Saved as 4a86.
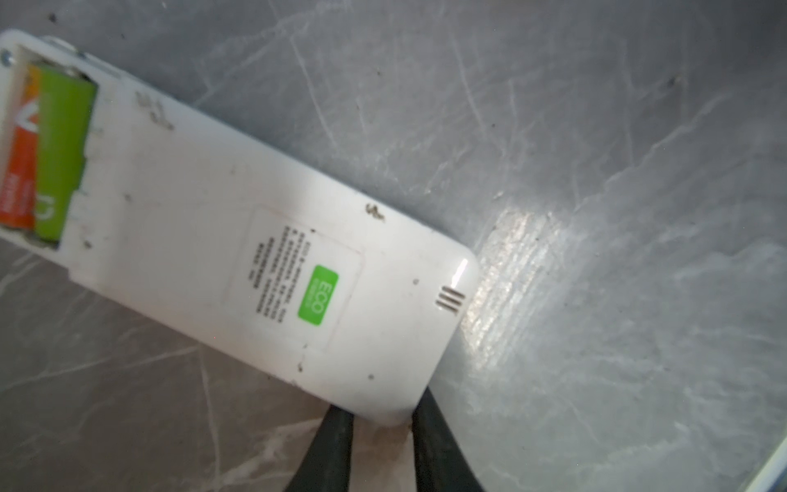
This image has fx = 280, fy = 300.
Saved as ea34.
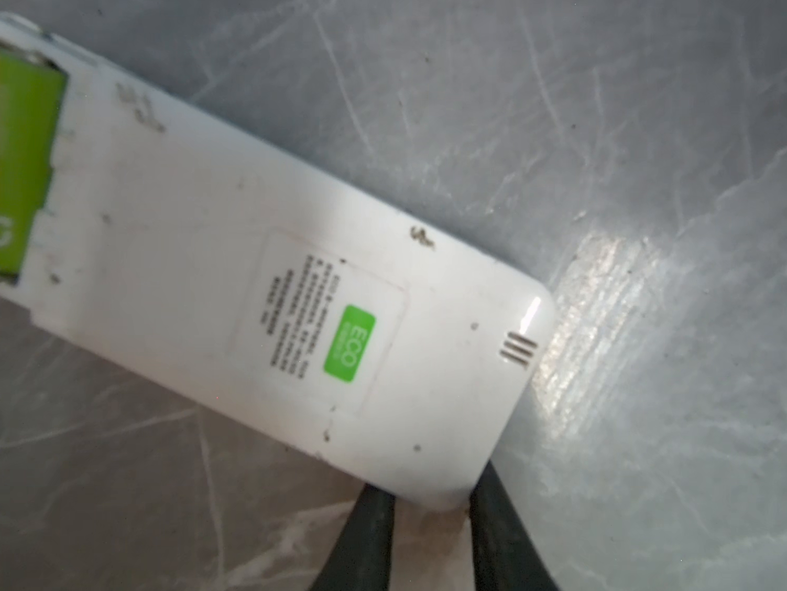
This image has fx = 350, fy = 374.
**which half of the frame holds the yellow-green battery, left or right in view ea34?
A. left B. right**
A.

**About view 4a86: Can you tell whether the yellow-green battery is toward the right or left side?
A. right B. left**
B.

